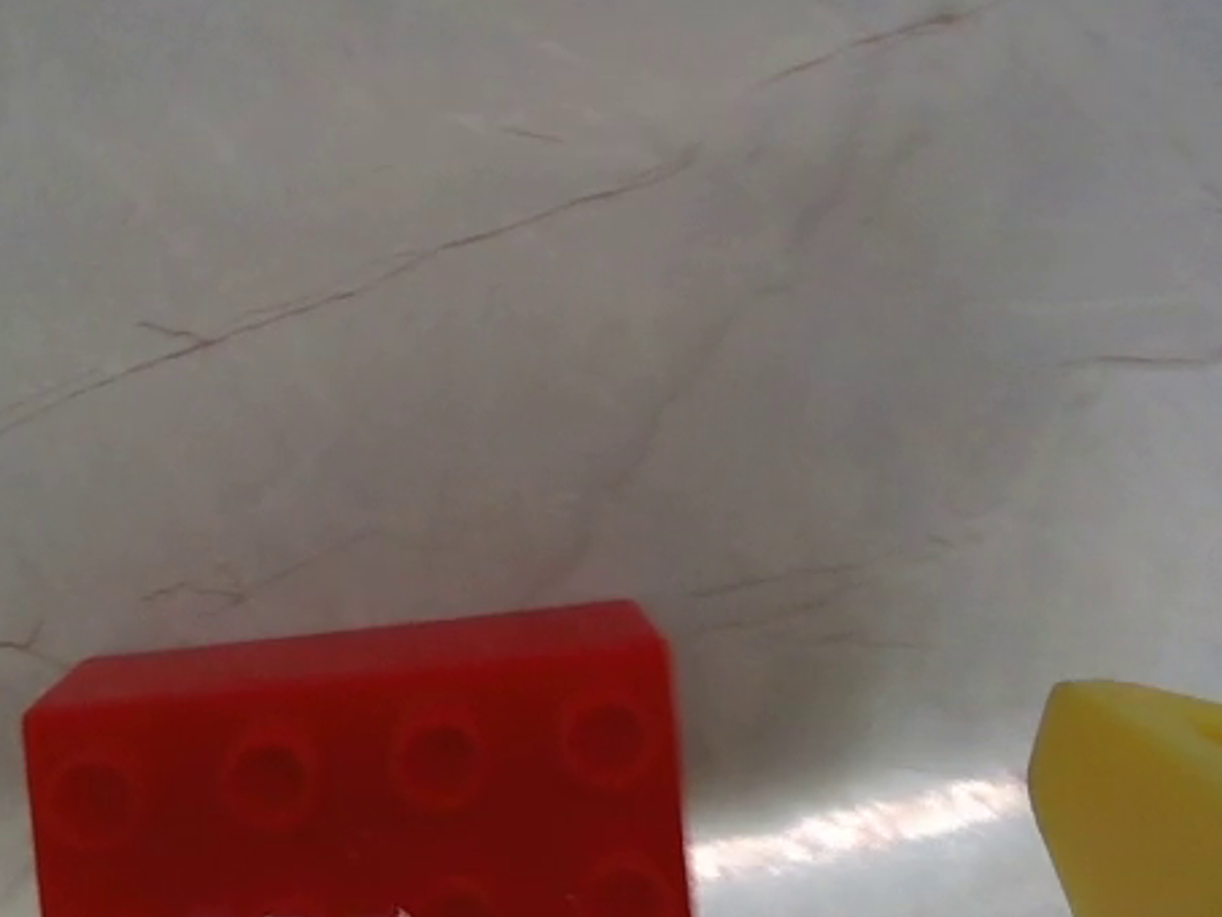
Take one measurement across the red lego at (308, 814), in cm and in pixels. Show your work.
Real span ≈ 6.1 cm
Edge pixels: (37, 844), (678, 774)
Span in the image = sqrt((678 - 37)^2 + (844 - 774)^2) = 645 px
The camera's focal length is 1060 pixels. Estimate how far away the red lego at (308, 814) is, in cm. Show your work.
Depth = focal length * real span / span in the image = 1060 * 6.1 / 645 = 10.0 cm
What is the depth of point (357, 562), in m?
0.121
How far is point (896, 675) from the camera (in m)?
0.125
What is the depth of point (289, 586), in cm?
12.1
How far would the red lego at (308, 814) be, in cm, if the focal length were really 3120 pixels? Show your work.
Depth = focal length * real span / span in the image = 3120 * 6.1 / 645 = 29.5 cm
